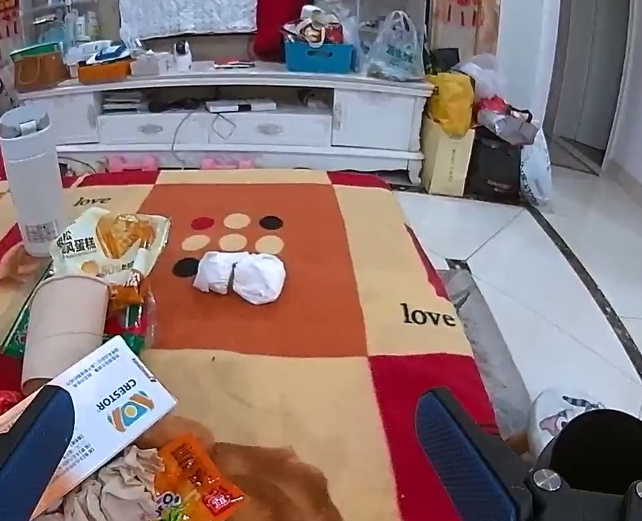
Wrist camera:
- the spot at pixel x=541, y=478 depth value (cm): 7.1
- sensor-to-spot at pixel x=133, y=326 distance (cm): 30.4
- depth of the spot at pixel x=118, y=149 (cm): 171.2
- range to the spot at pixel x=504, y=458 (cm): 7.9
- camera range to the spot at pixel x=335, y=144 (cm): 180.5
- the spot at pixel x=170, y=270 depth (cm): 40.1
